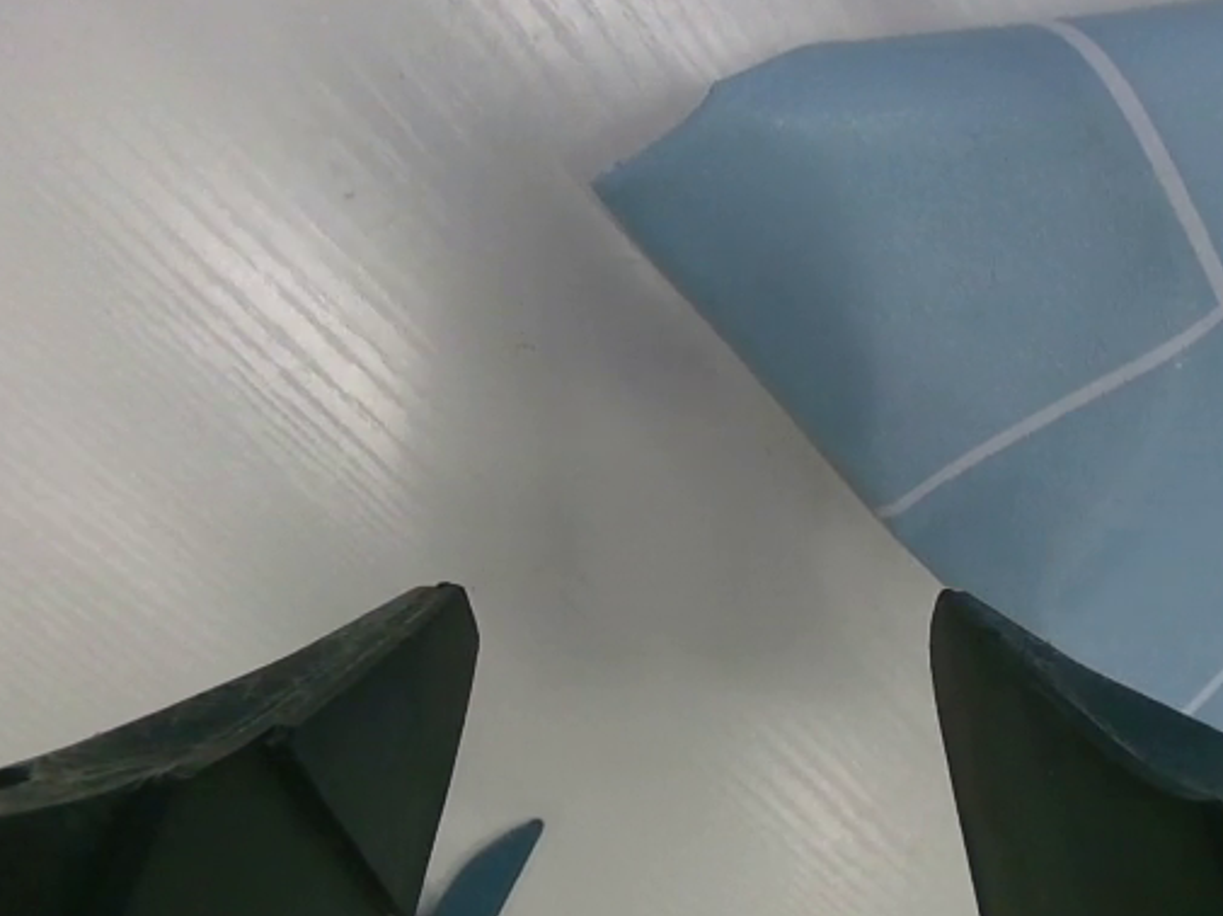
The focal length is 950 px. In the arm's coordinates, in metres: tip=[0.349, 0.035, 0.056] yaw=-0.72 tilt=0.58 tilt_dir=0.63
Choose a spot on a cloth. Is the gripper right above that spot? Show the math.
Cloth: at (1117, 294)
Going straight down, the gripper lands at: (676, 508)
Offset right in the image ≈ 0.072 m
Offset up in the image ≈ 0.046 m
Image right, in the arm's axes = (cos(yaw), sin(yaw)) = (cos(-0.72), sin(-0.72)) = (0.752, -0.659)
Image up, in the arm's axes = (-sin(yaw), cos(yaw)) = (0.659, 0.752)
Move = offset right · image right + offset up · image up = 0.072 · (0.752, -0.659) + 0.046 · (0.659, 0.752) = (0.084, -0.013) m
New position = tip + move = (0.349, 0.035) + (0.084, -0.013) = (0.433, 0.022) m
Distance to move = √(0.084² + (-0.013)²) = 0.085 m
Lined up (within 0.02 m)? 0.085 ≥ 0.02, so no
